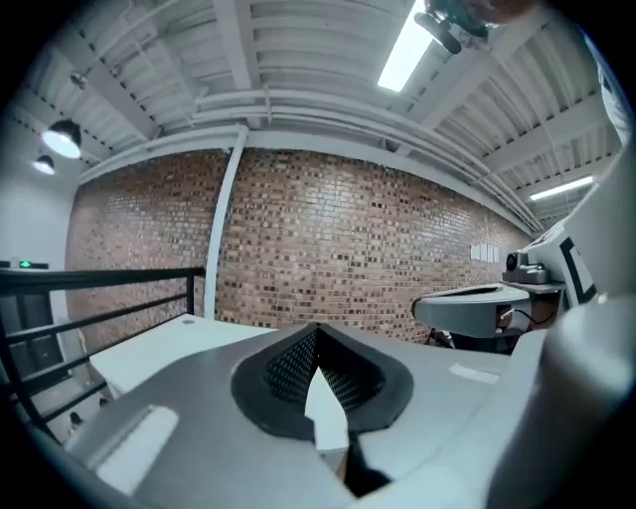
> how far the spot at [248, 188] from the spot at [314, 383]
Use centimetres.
164.3 cm
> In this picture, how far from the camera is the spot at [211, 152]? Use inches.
54.2 in
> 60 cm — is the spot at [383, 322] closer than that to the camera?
no
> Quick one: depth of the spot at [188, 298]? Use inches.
41.9 in
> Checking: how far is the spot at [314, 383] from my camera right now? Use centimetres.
38.6 cm
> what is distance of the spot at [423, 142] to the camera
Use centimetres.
129.6 cm
